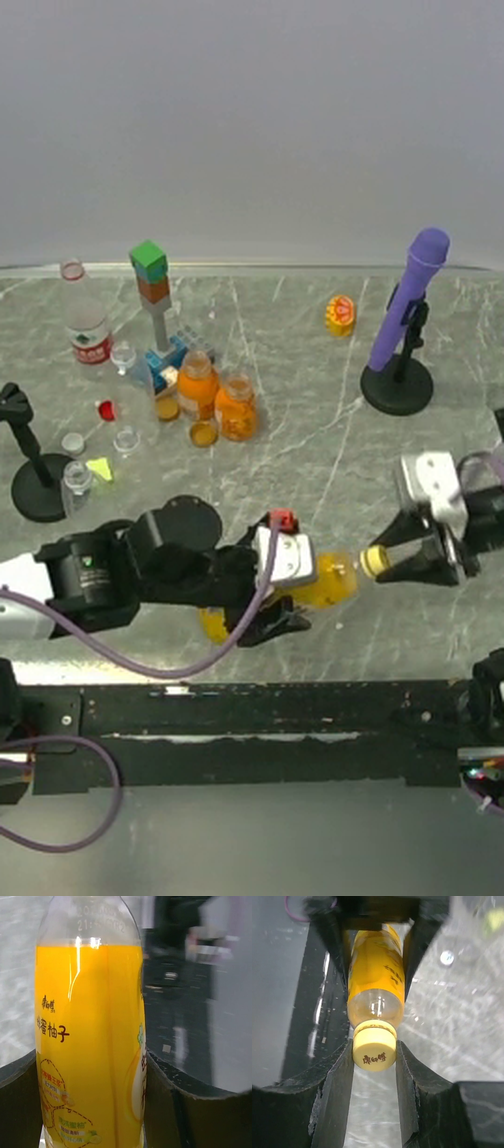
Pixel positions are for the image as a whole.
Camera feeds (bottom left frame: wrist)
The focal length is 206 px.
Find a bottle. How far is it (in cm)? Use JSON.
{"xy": [89, 1028], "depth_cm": 7.6}
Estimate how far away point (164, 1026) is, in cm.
33.2
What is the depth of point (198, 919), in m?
0.28
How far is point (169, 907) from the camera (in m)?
0.27
